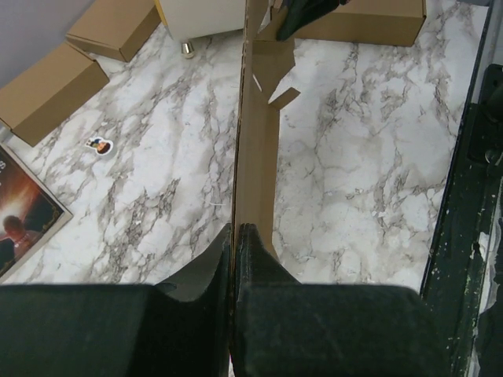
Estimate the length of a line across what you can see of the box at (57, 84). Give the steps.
Physical span ≈ 17.6 cm
Edges: (6, 126), (90, 58)
Apparent span = √((90 - 6)² + (126 - 58)²) = 108 px
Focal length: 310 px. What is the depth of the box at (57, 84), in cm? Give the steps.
Distance = focal length · physical span / apparent span = 310 · 17.6 / 108 = 50.5 cm
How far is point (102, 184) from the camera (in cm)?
49.3
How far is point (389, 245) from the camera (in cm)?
42.4
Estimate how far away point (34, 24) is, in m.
0.554
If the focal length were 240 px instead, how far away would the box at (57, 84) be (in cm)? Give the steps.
Distance = focal length · physical span / apparent span = 240 · 17.6 / 108 = 39.1 cm
